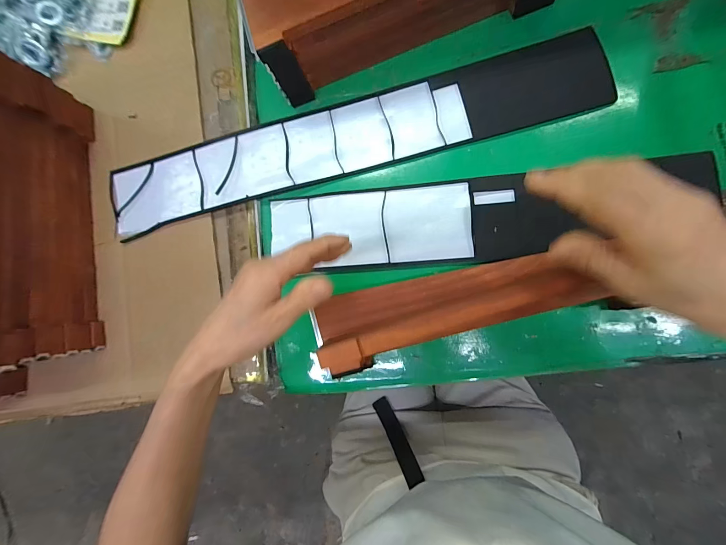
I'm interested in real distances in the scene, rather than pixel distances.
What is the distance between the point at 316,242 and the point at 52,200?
15.78 inches

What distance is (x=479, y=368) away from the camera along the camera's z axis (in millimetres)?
360

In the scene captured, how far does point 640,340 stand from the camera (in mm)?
330

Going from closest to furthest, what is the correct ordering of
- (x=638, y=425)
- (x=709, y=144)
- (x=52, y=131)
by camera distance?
1. (x=709, y=144)
2. (x=52, y=131)
3. (x=638, y=425)

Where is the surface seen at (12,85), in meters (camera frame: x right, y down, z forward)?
(-0.403, -0.214, 0.362)

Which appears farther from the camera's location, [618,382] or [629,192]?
[618,382]

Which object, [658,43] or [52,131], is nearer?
[658,43]

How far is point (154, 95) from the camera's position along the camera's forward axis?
461 millimetres

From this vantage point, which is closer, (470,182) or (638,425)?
(470,182)

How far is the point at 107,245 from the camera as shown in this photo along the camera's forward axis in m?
0.436

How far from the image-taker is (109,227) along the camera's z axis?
440mm

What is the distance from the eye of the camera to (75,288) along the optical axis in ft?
1.353

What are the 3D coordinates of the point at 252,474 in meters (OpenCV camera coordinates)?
(-0.377, 0.691, 1.079)

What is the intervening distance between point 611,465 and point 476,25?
1164 mm

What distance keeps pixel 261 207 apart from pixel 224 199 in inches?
2.02

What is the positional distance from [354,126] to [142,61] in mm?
342

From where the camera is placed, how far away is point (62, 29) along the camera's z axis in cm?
47.3

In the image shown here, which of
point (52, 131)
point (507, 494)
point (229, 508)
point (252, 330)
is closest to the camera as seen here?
point (252, 330)

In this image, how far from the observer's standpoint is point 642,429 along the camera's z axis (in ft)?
2.973

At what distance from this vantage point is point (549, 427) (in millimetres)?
447

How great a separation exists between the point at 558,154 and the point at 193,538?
1.499 meters

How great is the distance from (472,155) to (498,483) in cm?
34.7

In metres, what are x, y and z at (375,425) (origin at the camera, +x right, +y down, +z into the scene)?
(0.019, 0.230, 0.475)
